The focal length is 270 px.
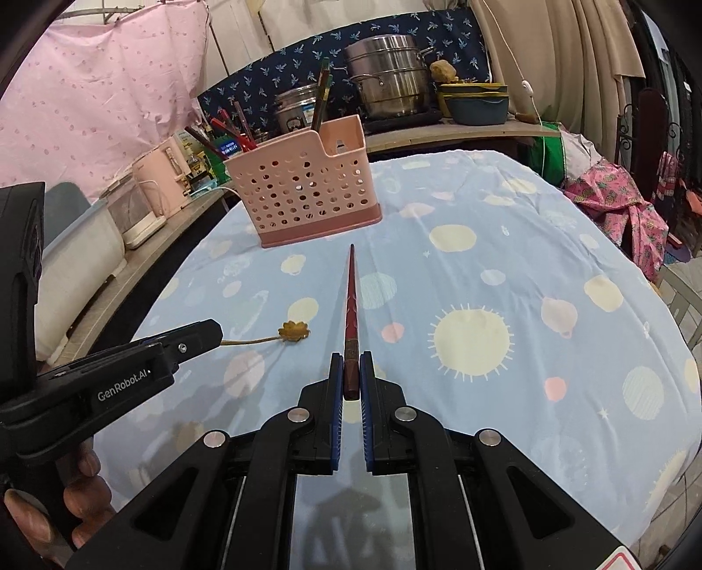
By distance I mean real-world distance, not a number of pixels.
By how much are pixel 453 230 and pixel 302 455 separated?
28.9 centimetres

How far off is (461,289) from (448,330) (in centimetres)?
4.7

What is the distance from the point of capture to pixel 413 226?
32.0 centimetres

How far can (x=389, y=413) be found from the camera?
0.254 feet

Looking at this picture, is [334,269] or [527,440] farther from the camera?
[334,269]

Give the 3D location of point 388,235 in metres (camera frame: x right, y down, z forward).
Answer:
(0.043, -0.071, 0.320)

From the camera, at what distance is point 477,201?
1.100ft

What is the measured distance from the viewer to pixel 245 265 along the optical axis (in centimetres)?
36.3

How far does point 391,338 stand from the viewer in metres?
0.21

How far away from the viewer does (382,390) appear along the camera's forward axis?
0.09 m

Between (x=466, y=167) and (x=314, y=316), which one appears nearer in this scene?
(x=314, y=316)

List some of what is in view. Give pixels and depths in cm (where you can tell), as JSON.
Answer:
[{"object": "dark red chopstick", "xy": [352, 303]}, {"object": "pink perforated caddy", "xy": [303, 193], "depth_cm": 32.9}]

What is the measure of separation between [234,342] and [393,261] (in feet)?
0.60

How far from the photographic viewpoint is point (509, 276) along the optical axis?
22.0cm

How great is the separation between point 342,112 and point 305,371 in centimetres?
128.7

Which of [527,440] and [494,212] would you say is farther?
[494,212]

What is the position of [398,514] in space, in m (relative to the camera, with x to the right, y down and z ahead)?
(0.025, 0.123, 0.114)

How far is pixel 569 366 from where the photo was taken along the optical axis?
0.473 feet
